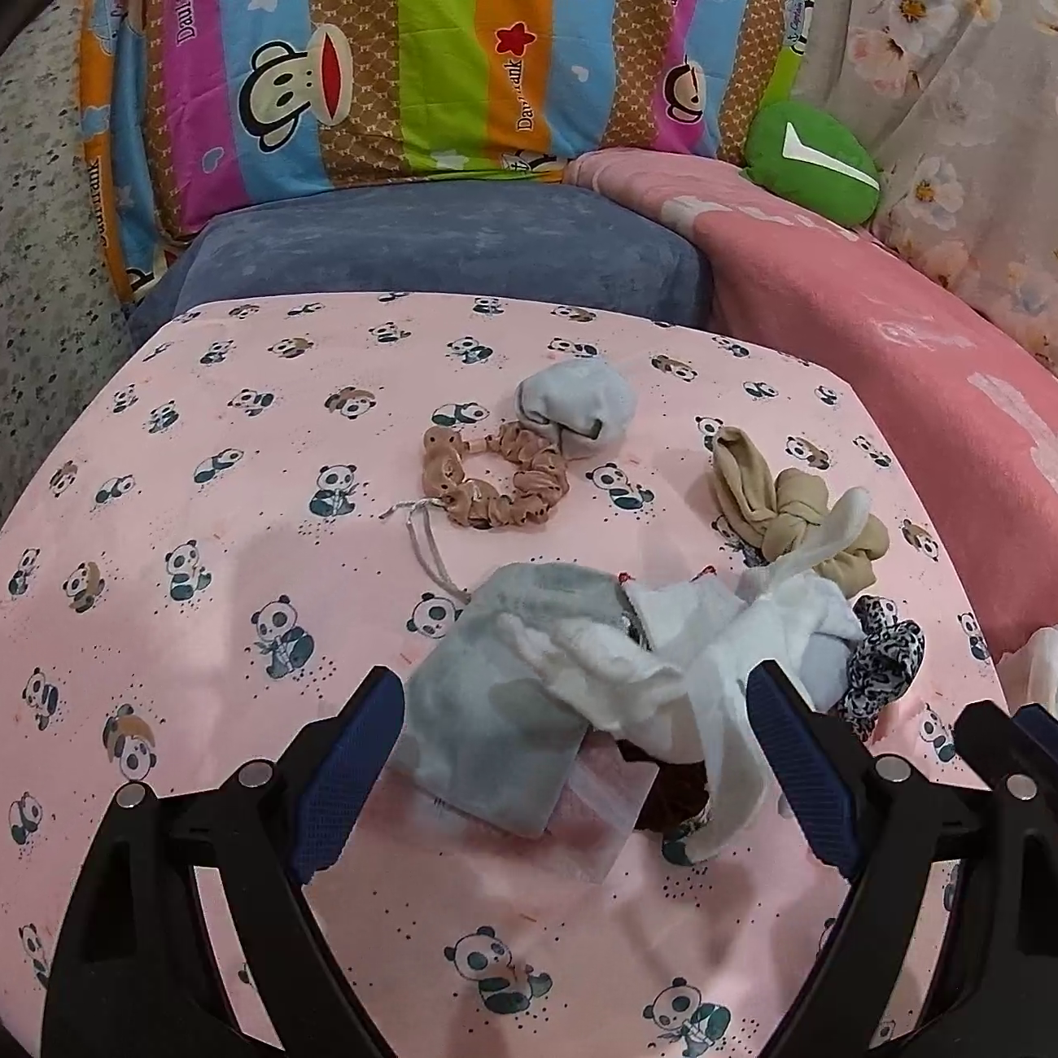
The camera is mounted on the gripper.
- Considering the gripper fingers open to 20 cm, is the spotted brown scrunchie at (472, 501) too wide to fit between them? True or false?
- false
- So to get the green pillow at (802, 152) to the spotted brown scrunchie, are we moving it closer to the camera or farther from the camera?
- closer
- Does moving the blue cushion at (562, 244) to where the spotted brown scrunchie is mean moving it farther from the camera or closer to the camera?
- closer
